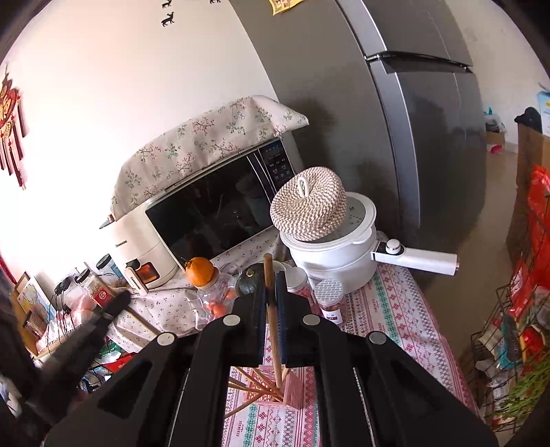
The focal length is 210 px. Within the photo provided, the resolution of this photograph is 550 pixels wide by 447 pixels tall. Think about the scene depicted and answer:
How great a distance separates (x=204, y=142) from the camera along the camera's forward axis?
1.663 ft

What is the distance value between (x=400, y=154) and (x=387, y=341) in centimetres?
50.1

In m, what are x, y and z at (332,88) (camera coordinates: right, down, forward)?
(0.176, -0.401, 0.498)

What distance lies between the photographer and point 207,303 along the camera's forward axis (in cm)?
57.9

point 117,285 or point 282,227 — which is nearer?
point 282,227

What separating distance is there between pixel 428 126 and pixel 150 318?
1.05 m

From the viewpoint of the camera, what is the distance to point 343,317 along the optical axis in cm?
41.5

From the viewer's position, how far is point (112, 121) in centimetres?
63.9

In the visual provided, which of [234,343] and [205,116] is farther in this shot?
[205,116]

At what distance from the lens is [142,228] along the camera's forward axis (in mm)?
627

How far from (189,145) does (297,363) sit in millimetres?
548

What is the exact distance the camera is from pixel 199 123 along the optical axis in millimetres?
484

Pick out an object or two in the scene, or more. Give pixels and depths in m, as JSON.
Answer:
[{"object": "wall", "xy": [138, 86], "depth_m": 0.619}, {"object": "white pot", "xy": [330, 254], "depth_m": 0.421}, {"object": "black microwave", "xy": [213, 210], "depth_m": 0.603}, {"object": "flowery cloth", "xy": [206, 141], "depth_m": 0.510}, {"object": "pink patterned tablecloth", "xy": [395, 309], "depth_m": 0.401}, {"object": "tall grey fridge", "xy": [344, 103], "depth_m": 0.497}]

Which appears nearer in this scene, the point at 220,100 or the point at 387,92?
the point at 387,92

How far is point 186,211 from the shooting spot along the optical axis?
0.57 m

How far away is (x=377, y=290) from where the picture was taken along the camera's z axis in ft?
1.54

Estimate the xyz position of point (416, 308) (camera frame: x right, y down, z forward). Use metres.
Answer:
(0.329, 0.185, 0.372)

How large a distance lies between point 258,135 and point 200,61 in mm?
547
